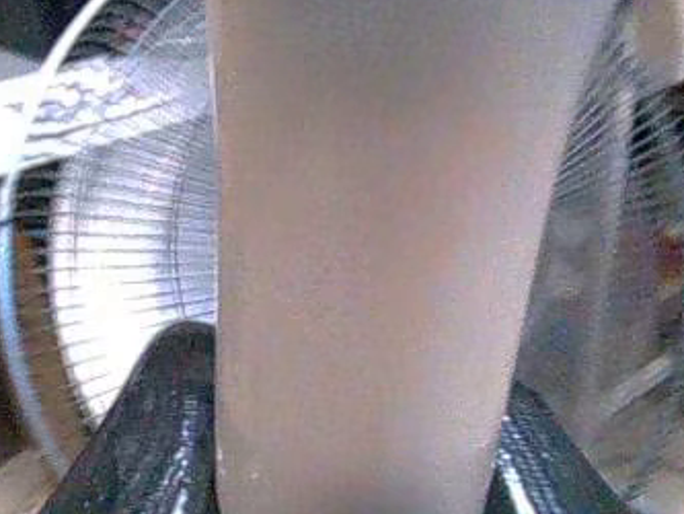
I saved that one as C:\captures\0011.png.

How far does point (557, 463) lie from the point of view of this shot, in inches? 2.8
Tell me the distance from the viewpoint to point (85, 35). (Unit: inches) 18.0
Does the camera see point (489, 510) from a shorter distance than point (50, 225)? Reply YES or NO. YES
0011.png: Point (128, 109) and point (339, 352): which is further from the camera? point (128, 109)
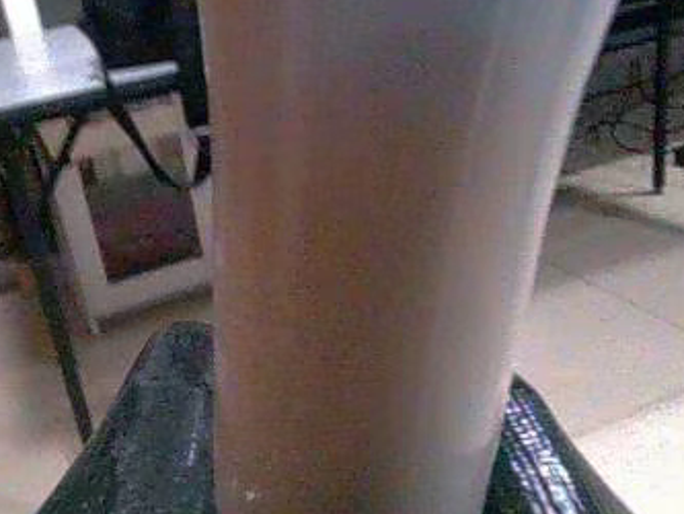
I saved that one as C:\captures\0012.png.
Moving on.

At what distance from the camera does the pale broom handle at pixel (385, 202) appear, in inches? 2.1
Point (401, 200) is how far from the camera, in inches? 2.1
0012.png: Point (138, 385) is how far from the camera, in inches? 3.0
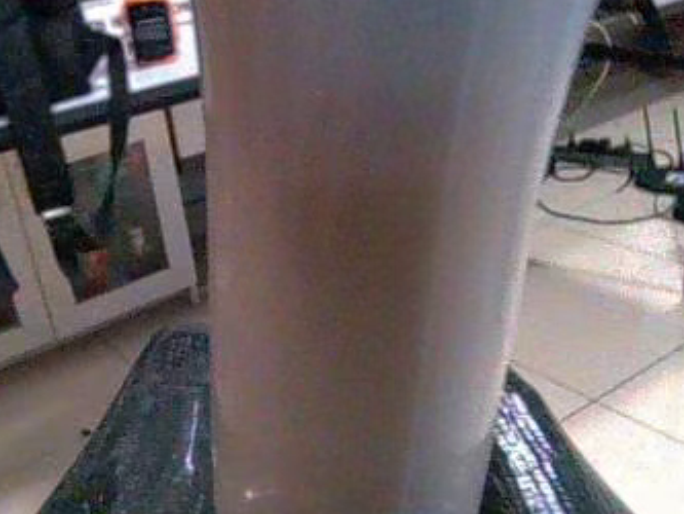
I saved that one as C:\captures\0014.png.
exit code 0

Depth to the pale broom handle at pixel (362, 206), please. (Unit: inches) 2.0
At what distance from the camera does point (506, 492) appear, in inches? 2.6
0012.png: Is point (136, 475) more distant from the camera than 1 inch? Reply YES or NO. YES
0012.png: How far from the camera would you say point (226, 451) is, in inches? 2.2
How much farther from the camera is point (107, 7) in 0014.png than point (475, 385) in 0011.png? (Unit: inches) 34.3
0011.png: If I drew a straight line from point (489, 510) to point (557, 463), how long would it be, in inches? 0.3
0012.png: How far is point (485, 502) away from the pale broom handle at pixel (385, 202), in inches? 1.0
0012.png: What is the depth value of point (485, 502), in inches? 2.5
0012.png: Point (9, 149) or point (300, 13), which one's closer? point (300, 13)
